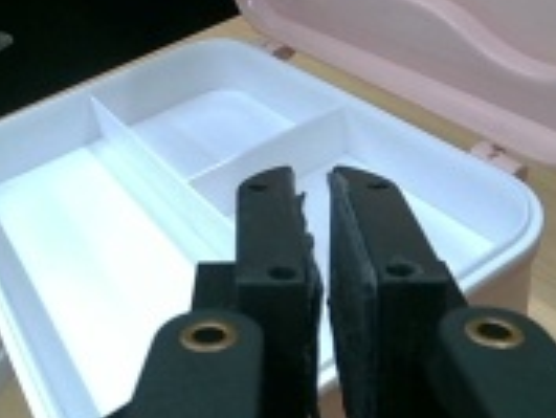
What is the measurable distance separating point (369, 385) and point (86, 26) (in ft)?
2.79

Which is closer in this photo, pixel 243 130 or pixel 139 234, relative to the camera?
pixel 139 234

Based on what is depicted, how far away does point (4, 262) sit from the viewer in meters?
0.27

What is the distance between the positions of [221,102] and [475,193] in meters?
0.15

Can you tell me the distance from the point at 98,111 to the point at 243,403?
28.2 centimetres

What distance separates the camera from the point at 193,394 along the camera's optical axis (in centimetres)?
6.1

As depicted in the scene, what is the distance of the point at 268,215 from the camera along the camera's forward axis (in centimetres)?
9.2

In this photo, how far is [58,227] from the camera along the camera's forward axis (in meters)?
0.28

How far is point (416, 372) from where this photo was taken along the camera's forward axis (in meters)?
0.08

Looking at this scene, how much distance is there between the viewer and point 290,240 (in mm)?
85

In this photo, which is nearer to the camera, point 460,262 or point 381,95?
point 460,262

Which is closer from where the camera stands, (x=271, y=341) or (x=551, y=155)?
(x=271, y=341)

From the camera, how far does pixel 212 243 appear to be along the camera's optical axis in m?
0.25

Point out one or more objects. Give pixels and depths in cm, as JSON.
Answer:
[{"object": "tray", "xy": [111, 256], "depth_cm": 26.5}]

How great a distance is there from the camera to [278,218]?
9.1 cm

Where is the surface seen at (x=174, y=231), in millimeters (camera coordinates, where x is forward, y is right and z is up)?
(268, -41, -8)

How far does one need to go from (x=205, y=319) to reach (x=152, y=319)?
168 millimetres

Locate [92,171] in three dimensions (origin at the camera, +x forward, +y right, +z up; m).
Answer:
(0.314, -0.086, 0.018)
